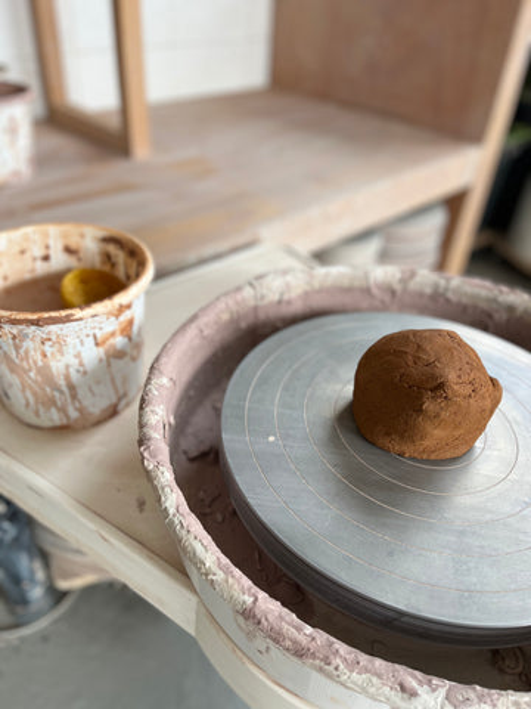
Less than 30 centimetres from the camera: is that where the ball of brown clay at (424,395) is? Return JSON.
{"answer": false}
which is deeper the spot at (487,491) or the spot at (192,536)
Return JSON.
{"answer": "spot at (487,491)"}
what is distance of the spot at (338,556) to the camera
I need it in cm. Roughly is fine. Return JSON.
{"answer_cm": 55}
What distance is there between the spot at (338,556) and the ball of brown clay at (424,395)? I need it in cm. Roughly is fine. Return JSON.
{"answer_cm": 14}
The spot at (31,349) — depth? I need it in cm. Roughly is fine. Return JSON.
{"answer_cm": 62}
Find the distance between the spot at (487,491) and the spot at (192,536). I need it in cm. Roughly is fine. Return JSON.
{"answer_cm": 24}
